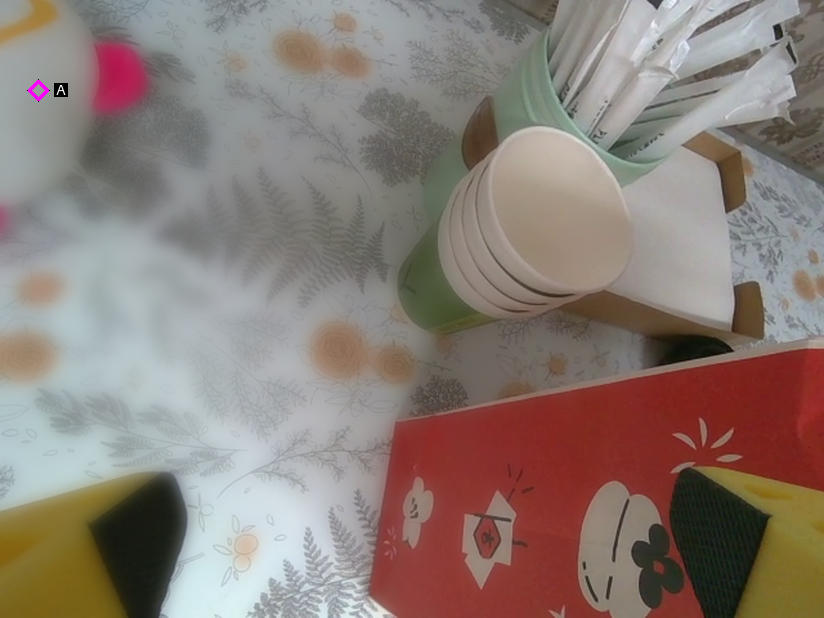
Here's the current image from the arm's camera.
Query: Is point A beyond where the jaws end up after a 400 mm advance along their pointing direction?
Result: No.
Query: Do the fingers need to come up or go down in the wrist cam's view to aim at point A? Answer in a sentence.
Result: Move up in the image.
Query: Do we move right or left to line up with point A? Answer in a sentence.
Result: I'm going with left.
